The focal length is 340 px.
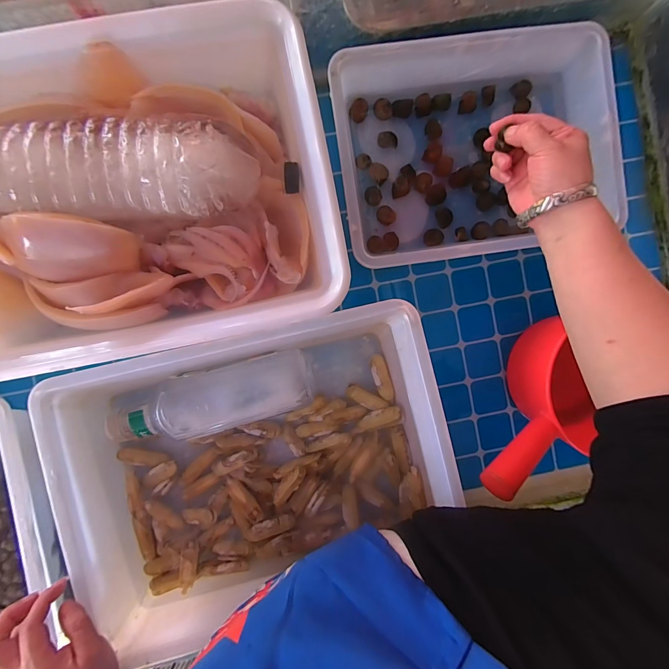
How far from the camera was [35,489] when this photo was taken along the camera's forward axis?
36.9 centimetres

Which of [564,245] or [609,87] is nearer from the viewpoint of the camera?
[564,245]

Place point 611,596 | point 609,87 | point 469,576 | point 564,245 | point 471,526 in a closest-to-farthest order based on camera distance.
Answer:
point 611,596 < point 469,576 < point 471,526 < point 564,245 < point 609,87

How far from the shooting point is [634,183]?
51.1 centimetres

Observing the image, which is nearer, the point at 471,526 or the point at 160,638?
the point at 471,526

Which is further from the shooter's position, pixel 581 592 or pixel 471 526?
pixel 471 526

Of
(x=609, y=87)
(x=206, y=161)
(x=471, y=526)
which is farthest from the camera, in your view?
(x=609, y=87)

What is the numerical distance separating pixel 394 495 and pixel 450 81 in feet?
1.771

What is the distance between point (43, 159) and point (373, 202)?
0.347 m

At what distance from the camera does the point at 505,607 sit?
0.630ft

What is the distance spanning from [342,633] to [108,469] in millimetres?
342

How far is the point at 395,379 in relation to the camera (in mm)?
443

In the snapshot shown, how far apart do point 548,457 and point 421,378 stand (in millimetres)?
279

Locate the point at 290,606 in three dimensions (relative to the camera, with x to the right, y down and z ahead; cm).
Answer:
(-3.2, 20.1, 24.2)

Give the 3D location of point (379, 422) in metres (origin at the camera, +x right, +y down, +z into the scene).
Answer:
(0.058, 0.114, 0.433)

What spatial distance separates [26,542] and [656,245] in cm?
87.8

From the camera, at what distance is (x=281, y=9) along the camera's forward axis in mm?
306

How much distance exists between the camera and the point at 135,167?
0.301m

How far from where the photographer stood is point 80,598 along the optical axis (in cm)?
33.8

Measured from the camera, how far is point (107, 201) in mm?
308

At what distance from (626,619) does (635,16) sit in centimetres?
69.8

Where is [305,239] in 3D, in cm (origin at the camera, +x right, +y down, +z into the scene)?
(-2.9, -9.4, 33.7)

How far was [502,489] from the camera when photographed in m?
0.342
